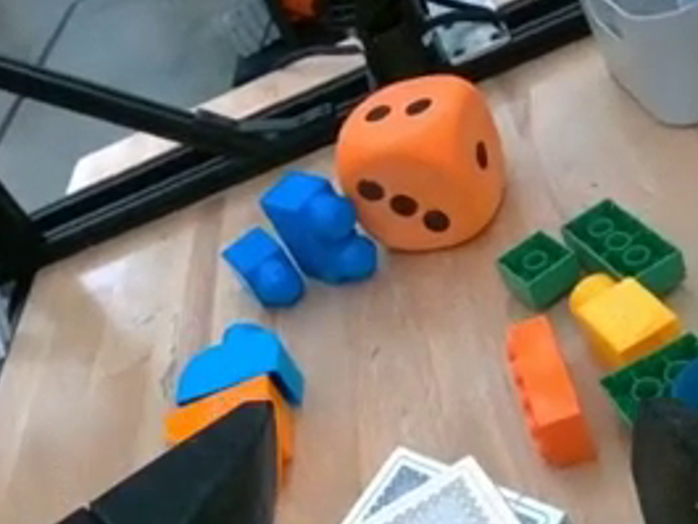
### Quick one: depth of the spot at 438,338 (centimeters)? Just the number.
46.7

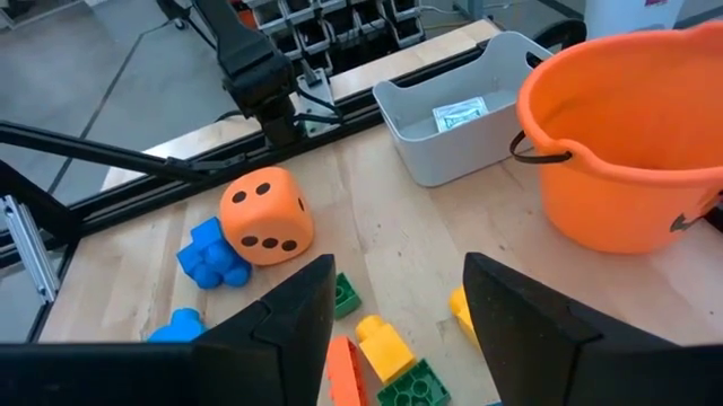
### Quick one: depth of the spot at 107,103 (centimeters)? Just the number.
306.5

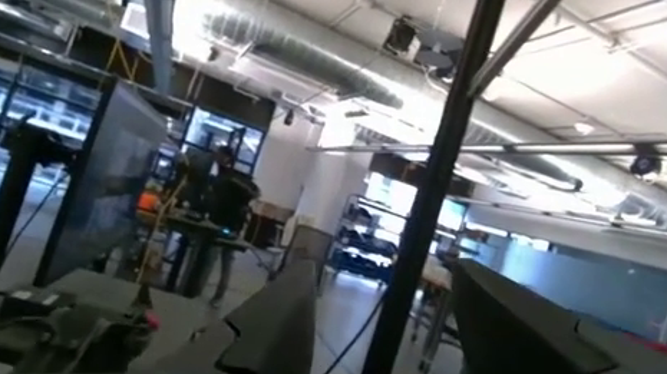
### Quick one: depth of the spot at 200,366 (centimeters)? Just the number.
5.9

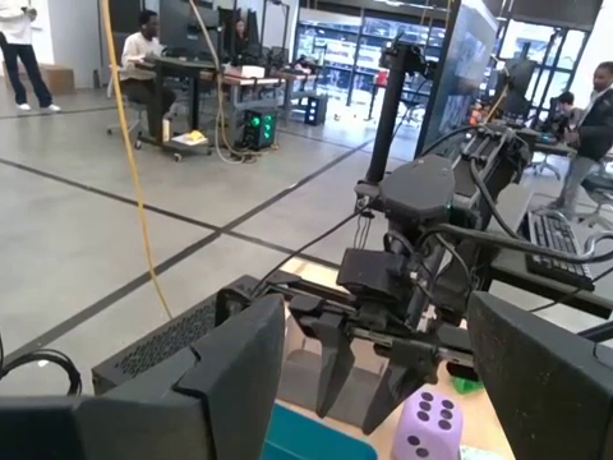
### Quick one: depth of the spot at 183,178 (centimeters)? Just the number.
385.3

